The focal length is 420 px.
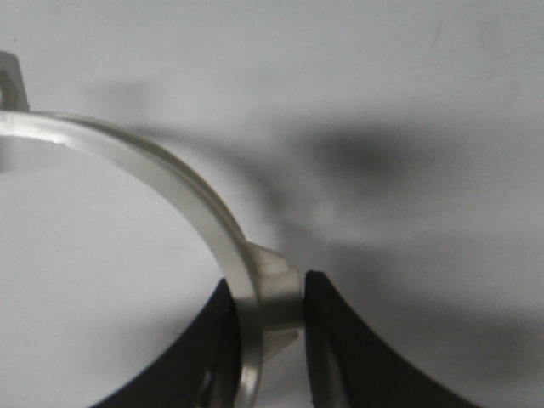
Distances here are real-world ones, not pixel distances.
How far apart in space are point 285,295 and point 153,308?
7.3 centimetres

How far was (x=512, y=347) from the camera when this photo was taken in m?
0.150

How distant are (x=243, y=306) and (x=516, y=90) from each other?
123 mm

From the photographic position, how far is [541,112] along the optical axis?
5.81 inches

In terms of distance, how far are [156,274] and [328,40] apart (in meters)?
0.104

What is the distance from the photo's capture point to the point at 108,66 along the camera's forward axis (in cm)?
15.1

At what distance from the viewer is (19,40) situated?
151 mm

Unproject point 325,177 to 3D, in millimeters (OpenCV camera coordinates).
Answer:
(20, -6, 150)

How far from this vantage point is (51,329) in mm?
154

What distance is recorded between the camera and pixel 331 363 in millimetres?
72

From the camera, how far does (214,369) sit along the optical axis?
2.90 inches

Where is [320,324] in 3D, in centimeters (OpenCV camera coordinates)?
(1.1, 2.7, 8.8)

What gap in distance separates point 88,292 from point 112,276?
1.1 centimetres

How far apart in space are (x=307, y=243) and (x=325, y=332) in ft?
0.221

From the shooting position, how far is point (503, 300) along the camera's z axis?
149mm

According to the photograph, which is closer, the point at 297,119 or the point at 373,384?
the point at 373,384

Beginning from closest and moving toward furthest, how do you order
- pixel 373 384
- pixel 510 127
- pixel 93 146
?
pixel 373 384, pixel 93 146, pixel 510 127

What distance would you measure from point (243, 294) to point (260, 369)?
17 mm

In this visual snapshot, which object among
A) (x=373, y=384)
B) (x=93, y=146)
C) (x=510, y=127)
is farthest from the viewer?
(x=510, y=127)

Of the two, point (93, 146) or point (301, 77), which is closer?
point (93, 146)

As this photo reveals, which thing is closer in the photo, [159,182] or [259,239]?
[159,182]

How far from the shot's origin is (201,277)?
152 mm

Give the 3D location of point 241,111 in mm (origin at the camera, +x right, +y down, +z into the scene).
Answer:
(-10, -30, 150)
